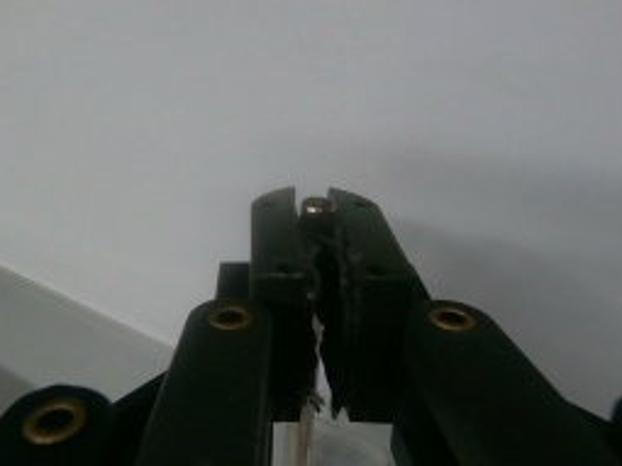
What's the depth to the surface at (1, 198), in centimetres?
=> 21.7 centimetres or so.
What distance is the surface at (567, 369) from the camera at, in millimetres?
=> The depth is 127 millimetres.
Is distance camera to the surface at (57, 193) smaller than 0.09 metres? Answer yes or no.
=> no
